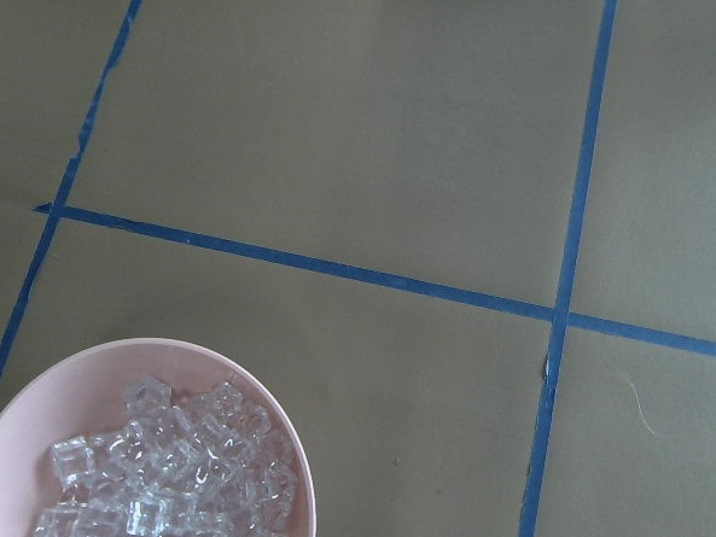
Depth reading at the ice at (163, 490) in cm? 35.4 centimetres
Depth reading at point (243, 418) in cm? 36.8 centimetres
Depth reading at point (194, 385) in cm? 37.5 centimetres
